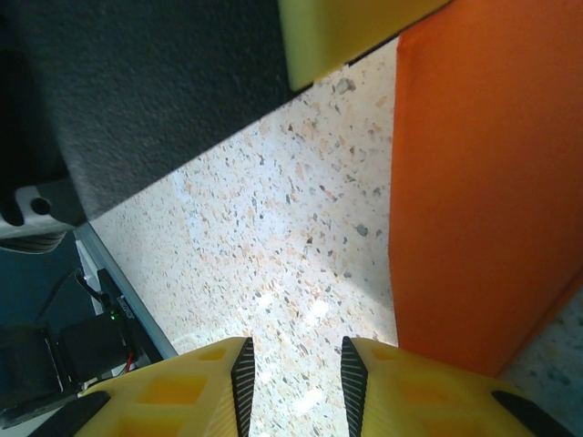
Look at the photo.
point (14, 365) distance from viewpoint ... 32 centimeters
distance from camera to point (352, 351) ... 8 centimeters
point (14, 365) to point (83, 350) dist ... 6 centimeters
